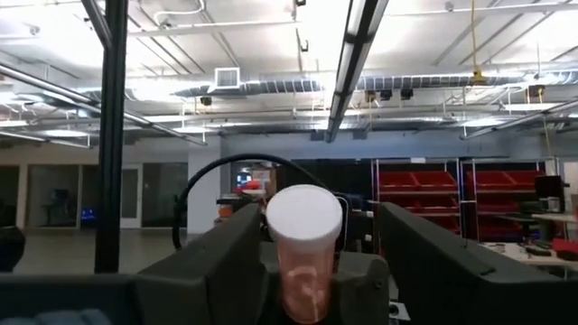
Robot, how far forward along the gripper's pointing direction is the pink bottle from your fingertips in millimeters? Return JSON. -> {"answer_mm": 8}
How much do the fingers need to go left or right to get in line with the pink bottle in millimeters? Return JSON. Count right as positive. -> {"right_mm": -5}
